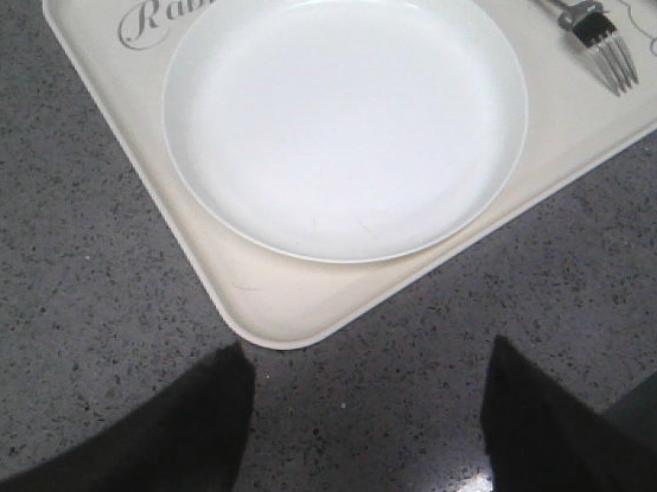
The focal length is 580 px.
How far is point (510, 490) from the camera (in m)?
0.10
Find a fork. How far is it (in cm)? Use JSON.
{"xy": [585, 18], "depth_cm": 32.7}
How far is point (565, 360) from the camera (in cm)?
26.8
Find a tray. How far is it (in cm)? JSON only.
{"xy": [279, 301], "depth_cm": 27.5}
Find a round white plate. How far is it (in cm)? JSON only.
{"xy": [345, 131], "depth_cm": 31.0}
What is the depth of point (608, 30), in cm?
32.2
